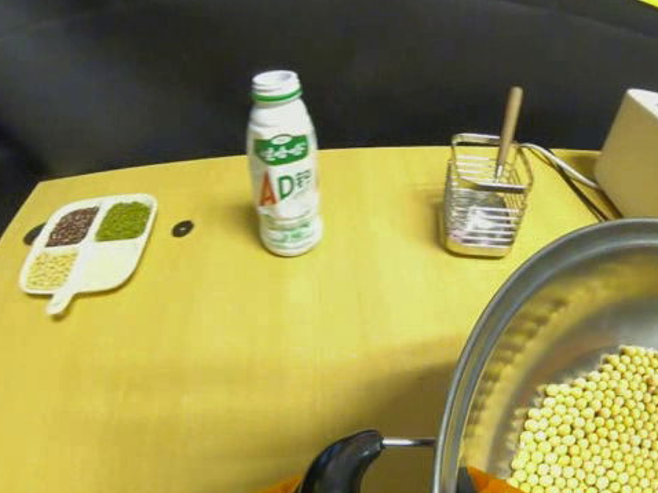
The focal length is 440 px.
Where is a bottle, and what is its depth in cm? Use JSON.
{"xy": [277, 137], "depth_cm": 33.7}
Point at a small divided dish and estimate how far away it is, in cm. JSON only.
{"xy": [76, 265], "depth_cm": 39.4}
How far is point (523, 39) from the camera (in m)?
0.569
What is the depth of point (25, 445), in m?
0.263
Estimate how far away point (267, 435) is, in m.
0.307
